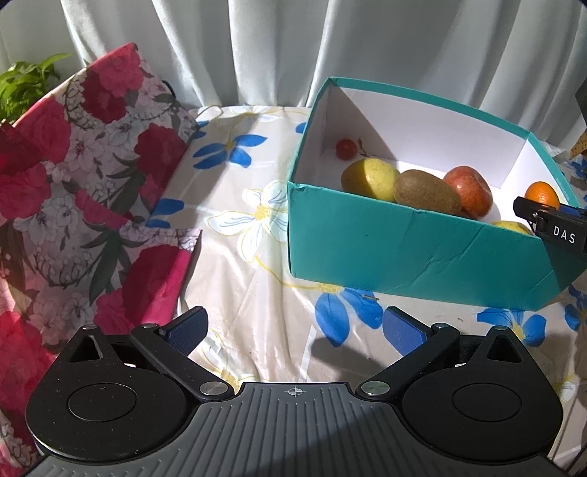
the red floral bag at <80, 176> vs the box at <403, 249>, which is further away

The red floral bag lies farther out.

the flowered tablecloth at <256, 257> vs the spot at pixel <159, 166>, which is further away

The spot at pixel <159, 166> lies farther out.

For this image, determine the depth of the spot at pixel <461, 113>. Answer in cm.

26.5 centimeters from the camera.

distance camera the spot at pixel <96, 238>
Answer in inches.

It's roughly 9.5 inches from the lens.

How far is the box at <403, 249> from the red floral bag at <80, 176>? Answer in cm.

Best guess: 31.8 centimeters.

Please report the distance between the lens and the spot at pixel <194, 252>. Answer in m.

The depth is 0.266 meters.

